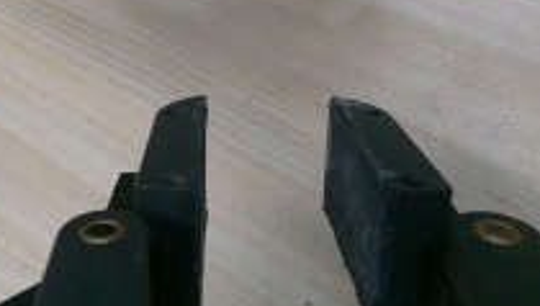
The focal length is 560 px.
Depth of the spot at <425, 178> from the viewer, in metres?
0.077 m
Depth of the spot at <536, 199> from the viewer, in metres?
0.130 m
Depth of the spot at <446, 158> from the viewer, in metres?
0.136 m
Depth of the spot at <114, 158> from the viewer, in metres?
0.153 m
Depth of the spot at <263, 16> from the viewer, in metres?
0.157 m
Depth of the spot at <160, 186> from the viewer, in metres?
0.073 m
